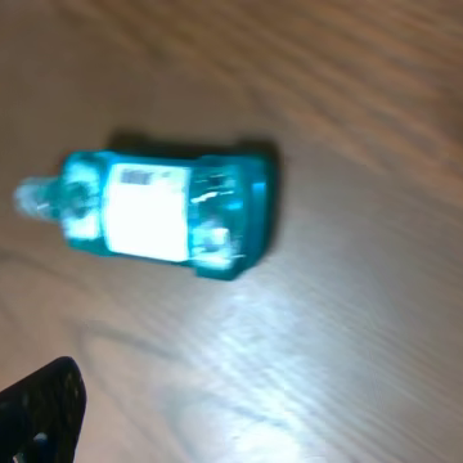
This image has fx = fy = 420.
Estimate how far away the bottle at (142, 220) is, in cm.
26.5
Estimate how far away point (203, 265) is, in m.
0.251
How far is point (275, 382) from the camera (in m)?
0.282
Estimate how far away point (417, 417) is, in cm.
25.4
